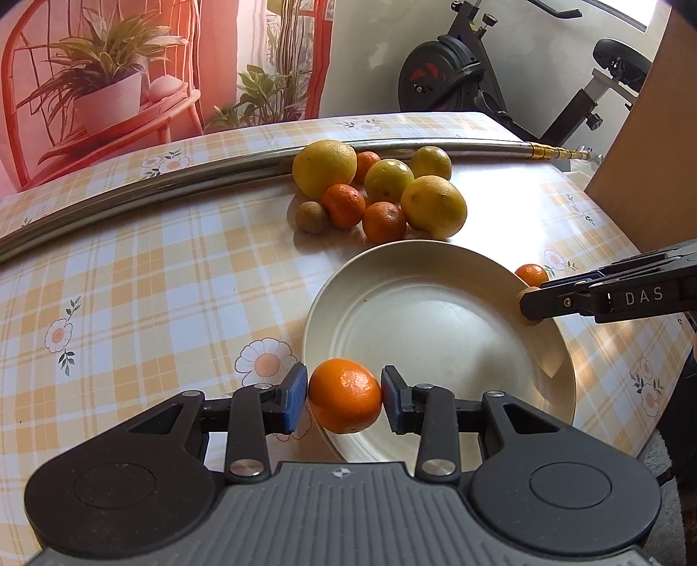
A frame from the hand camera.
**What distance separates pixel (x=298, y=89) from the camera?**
Somewhere near 81.2 centimeters.

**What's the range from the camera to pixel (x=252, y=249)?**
25.6 centimeters, roughly.

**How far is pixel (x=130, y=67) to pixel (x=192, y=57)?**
Approximately 15.2 centimeters.

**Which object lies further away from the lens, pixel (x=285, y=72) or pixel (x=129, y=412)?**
Pixel (x=285, y=72) lies farther out.

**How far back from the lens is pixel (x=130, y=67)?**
Around 37.2 centimeters.

